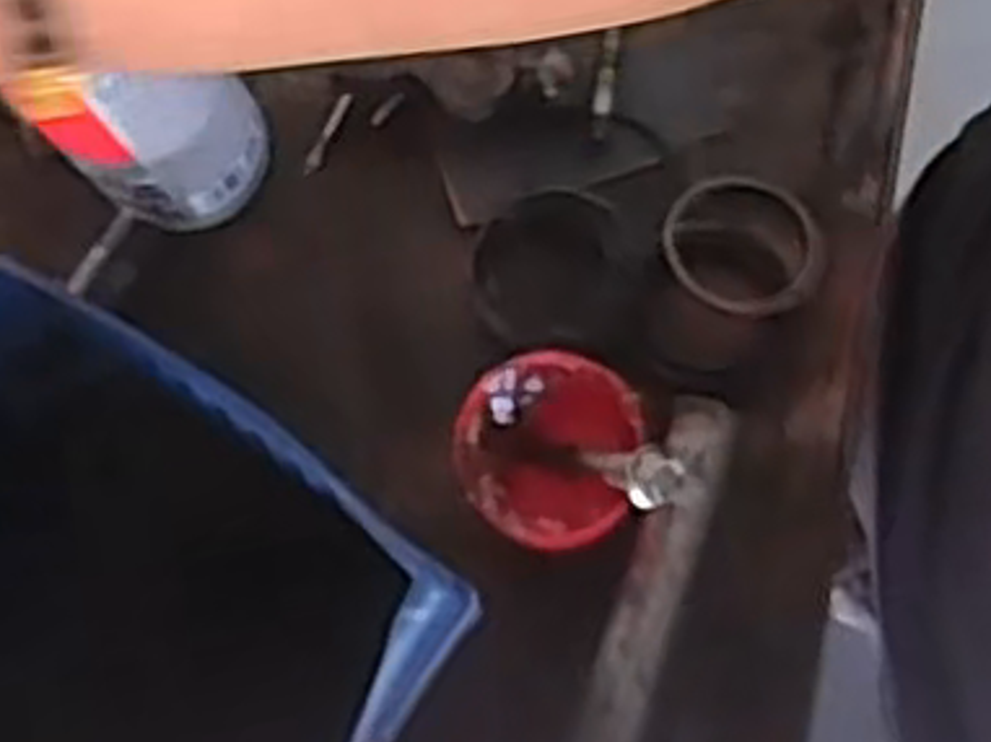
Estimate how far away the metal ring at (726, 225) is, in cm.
64.7
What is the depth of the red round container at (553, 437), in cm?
60.2
